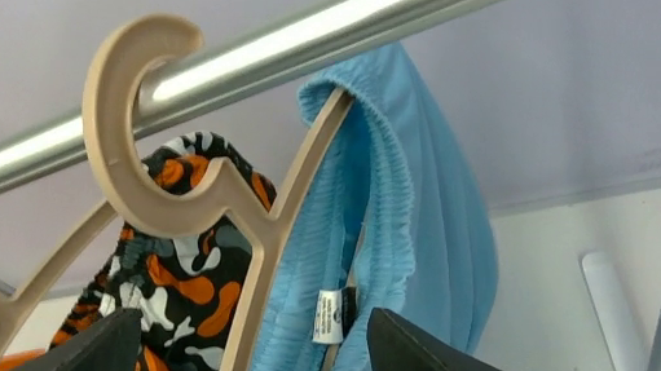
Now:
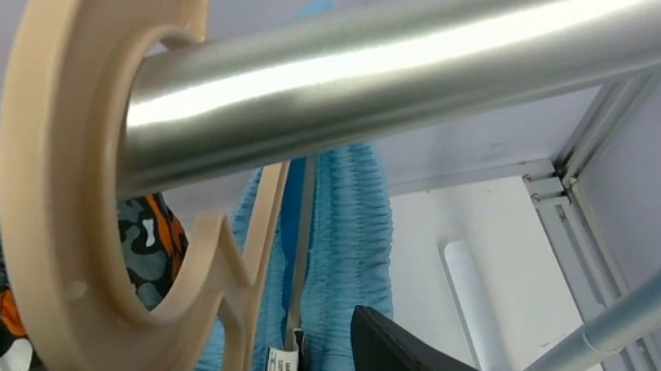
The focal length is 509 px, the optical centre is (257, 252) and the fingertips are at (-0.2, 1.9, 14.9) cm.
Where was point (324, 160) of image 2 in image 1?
[372, 152]
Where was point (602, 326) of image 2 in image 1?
out of view
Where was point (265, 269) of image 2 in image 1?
[294, 216]
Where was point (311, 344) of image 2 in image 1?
[360, 295]
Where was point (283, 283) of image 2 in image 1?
[344, 251]
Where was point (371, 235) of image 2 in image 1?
[399, 204]
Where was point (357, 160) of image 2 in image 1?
[387, 146]
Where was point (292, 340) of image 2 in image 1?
[342, 289]
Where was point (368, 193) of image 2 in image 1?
[397, 170]
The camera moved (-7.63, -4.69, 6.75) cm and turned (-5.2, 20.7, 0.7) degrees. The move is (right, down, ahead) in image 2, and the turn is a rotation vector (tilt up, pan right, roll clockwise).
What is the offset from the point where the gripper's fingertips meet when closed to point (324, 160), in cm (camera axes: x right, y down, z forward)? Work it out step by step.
Same point in image 1: (372, 152)
Lens distortion: small
With the camera's turn undone = (372, 152) rotated by (5.2, -20.7, -0.7) degrees = (185, 104)
Shift in x = 185 - 324 = -139 px
Pixels from centre = 185 - 257 = -72 px
Depth = (focal length * move right - pixels from centre * move ahead) / shift = (509 * (-7.63) - (-72) * 6.75) / (-139) = (-3883.67 - (-486)) / (-139) = -3397.67 / (-139) = 24.4 cm
Right of the camera = (x - centre x) * depth / focal length = (324 - 257) * 24.4 / 509 = 3.2 cm
Down from the camera = (y - centre y) * depth / focal length = (160 - 252) * 24.4 / 509 = -4.4 cm
From the fingertips = (right, down, depth) - fingertips = (3.2, -4.4, 24.4) - (-0.2, 1.9, 14.9) = (3.4, -6.3, 9.5) cm
Between the fingers? no
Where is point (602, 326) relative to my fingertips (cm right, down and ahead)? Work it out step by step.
Same point in image 1: out of view, so can't triangulate
Estimated depth ~ 28.5 cm
Right of the camera ~ 19.6 cm
Down from the camera ~ 4.2 cm
From the fingertips = (right, down, depth) - fingertips = (19.6, 4.2, 28.5) - (-0.2, 1.9, 14.9) = (19.8, 2.3, 13.6) cm
Between the fingers? no
